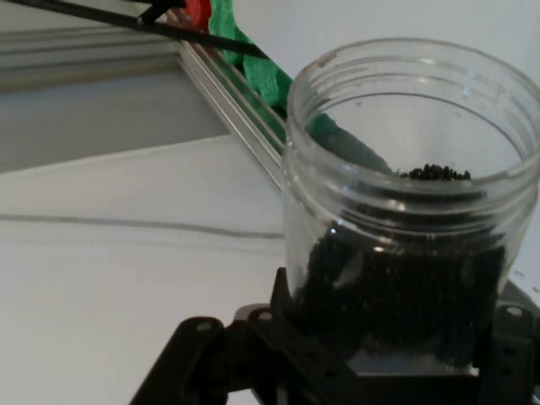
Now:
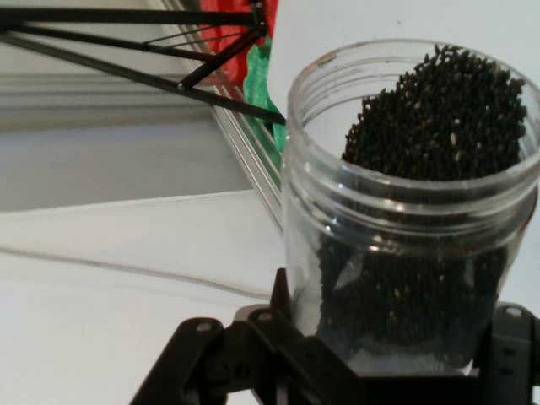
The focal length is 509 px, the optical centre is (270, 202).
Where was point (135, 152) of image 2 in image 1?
[101, 107]
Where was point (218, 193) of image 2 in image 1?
[195, 141]
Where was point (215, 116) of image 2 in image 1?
[182, 65]
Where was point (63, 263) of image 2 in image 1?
[36, 223]
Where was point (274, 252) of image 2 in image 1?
[259, 193]
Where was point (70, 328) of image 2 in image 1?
[51, 286]
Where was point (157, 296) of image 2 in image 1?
[141, 247]
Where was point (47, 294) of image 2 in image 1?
[23, 255]
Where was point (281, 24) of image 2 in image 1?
out of view
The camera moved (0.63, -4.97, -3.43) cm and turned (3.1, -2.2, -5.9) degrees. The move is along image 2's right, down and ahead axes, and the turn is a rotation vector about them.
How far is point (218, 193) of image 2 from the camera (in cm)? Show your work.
Same point in image 1: (195, 141)
Lens distortion: small
With the camera's turn undone = (195, 141) rotated by (-3.1, 2.2, 5.9) degrees = (220, 163)
Disparity in y = 163 − 193 = -30 px
Pixels from centre = 163 − 202 = -39 px
Depth = (focal length × move down − pixels from centre × move ahead) / disparity = (509 × (-4.97) − (-39) × (-3.43)) / (-30) = (-2529.73 − 133.77) / (-30) = -2663.5 / (-30) = 88.8 cm
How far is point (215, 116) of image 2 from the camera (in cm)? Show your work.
Same point in image 1: (182, 65)
Lens distortion: small
With the camera's turn undone = (182, 65) rotated by (-3.1, 2.2, 5.9) degrees = (216, 88)
Disparity in y = 88 − 116 = -28 px
Pixels from centre = 88 − 202 = -114 px
Depth = (focal length × move down − pixels from centre × move ahead) / disparity = (509 × (-4.97) − (-114) × (-3.43)) / (-28) = (-2529.73 − 391.02) / (-28) = -2920.75 / (-28) = 104.3 cm
